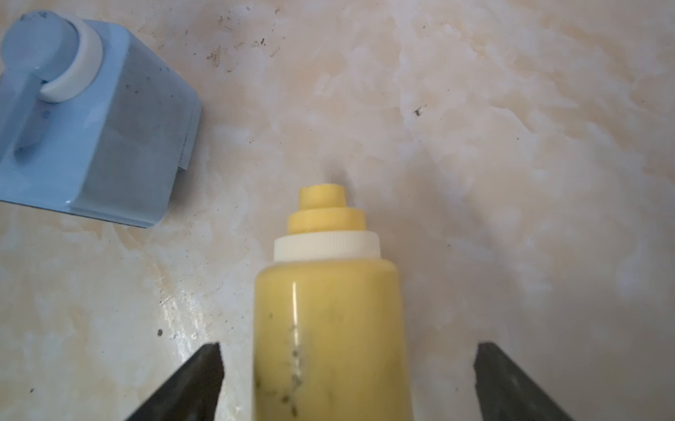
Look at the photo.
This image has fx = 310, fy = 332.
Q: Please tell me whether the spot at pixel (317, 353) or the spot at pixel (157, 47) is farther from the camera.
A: the spot at pixel (157, 47)
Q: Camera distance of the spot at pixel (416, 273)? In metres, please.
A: 0.158m
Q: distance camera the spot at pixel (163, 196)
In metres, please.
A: 0.167m
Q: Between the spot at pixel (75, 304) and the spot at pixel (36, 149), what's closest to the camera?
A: the spot at pixel (36, 149)
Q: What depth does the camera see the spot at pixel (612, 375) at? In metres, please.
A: 0.140m
